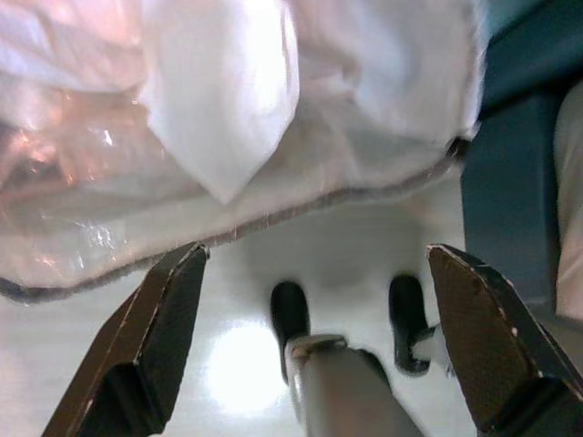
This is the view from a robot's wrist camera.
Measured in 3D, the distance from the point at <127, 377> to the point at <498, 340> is 7 centimetres.
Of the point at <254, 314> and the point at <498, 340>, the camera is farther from the point at <254, 314>.
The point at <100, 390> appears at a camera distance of 6 centimetres.
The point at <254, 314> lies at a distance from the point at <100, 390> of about 62 centimetres.
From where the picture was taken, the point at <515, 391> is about 7 centimetres away.
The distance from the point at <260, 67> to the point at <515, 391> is 18 centimetres.
